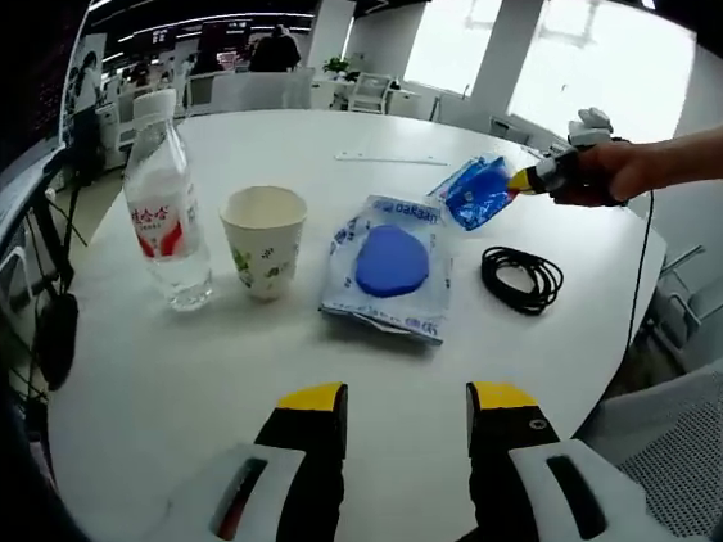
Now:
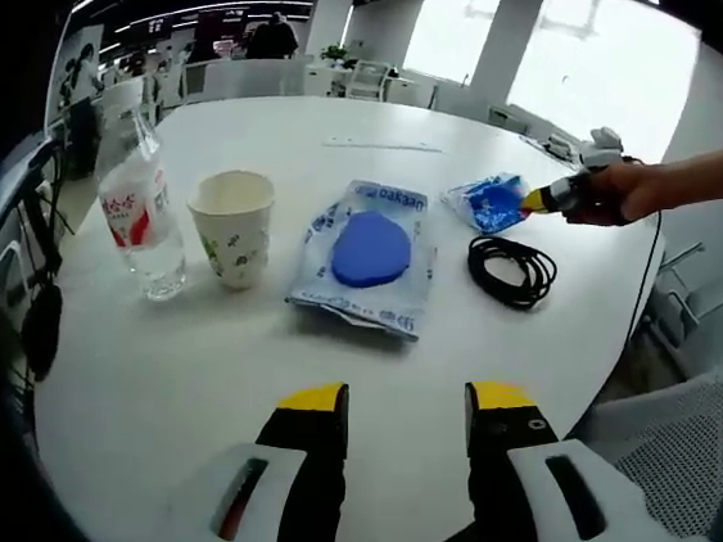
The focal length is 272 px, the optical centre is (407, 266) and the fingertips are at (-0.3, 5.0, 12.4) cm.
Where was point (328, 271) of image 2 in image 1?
[353, 282]
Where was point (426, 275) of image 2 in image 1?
[445, 284]
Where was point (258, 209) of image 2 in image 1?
[294, 224]
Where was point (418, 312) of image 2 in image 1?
[439, 319]
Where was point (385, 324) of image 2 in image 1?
[411, 330]
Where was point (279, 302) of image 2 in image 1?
[309, 311]
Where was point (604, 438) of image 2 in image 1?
[609, 433]
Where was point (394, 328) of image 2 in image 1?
[420, 333]
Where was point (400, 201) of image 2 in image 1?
[415, 214]
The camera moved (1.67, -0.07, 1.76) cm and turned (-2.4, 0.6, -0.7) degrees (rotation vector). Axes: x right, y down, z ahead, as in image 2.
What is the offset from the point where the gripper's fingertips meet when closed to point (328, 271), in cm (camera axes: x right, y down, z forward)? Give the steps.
Match in image 1: (353, 282)
Lens distortion: too large to triangulate
Depth ≈ 23.0 cm
Right of the camera ≈ -6.9 cm
Down from the camera ≈ 0.5 cm
Offset = (right, down, depth) − fingertips = (-6.9, 0.5, 23.0) − (-0.3, 5.0, 12.4) = (-6.6, -4.5, 10.6) cm
Between the fingers? no
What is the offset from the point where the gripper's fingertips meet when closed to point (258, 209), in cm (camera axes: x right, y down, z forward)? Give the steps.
Match in image 1: (294, 224)
Lens distortion: too large to triangulate
Depth ≈ 15.8 cm
Right of the camera ≈ -9.8 cm
Down from the camera ≈ -3.7 cm
Offset = (right, down, depth) − fingertips = (-9.8, -3.7, 15.8) − (-0.3, 5.0, 12.4) = (-9.5, -8.7, 3.4) cm
Between the fingers? no
